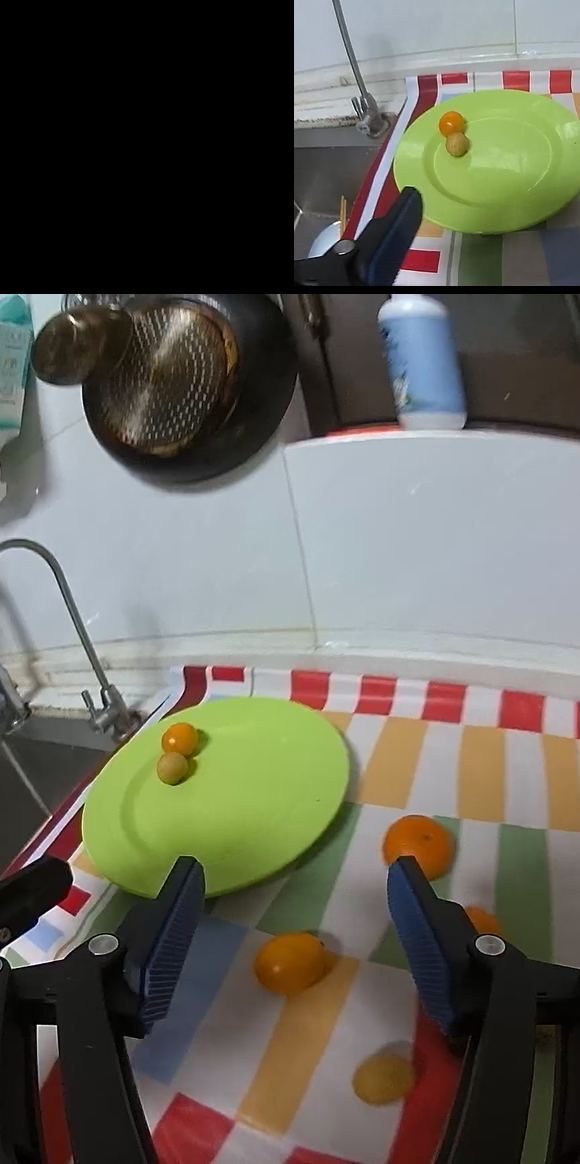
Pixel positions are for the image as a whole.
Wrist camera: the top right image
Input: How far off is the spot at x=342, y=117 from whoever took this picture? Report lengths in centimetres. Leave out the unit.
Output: 46.5
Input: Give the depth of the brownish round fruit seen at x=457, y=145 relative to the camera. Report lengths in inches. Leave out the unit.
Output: 12.1
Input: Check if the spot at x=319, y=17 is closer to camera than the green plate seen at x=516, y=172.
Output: No
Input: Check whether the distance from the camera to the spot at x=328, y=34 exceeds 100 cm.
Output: No
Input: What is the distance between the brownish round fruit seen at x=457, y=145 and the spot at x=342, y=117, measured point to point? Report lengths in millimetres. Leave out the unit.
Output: 249
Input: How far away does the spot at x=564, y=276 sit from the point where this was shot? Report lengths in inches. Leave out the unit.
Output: 7.6
